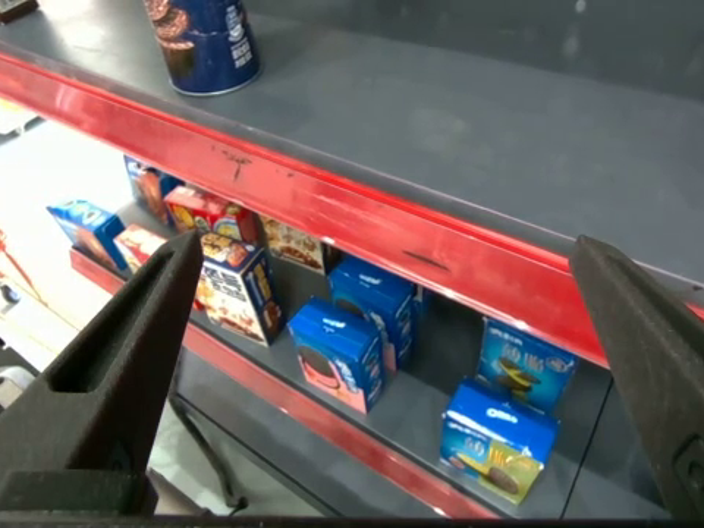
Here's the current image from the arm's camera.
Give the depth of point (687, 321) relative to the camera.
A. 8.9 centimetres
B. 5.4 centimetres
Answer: A. 8.9 centimetres
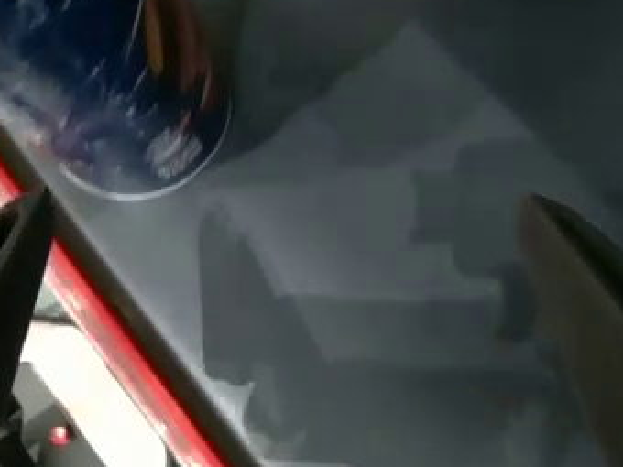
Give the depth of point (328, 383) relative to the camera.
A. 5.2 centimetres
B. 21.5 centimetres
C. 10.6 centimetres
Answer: B. 21.5 centimetres
